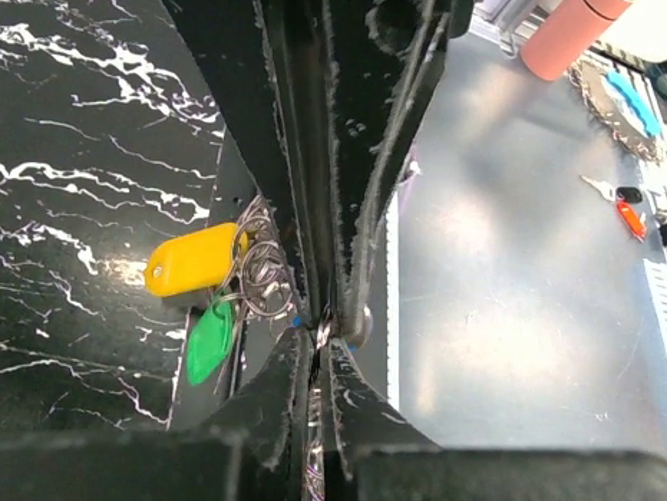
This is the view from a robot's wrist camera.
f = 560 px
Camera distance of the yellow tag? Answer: Approximately 389mm.
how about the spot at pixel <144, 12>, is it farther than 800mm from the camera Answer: no
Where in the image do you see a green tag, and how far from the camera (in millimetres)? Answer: <211, 340>, 386mm
